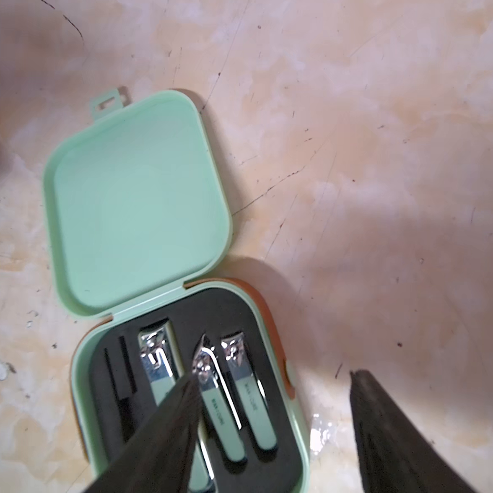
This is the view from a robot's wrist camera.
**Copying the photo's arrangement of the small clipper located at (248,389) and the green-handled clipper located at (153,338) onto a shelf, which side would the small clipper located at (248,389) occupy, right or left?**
right

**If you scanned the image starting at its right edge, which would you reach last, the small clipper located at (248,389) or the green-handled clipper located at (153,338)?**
the green-handled clipper

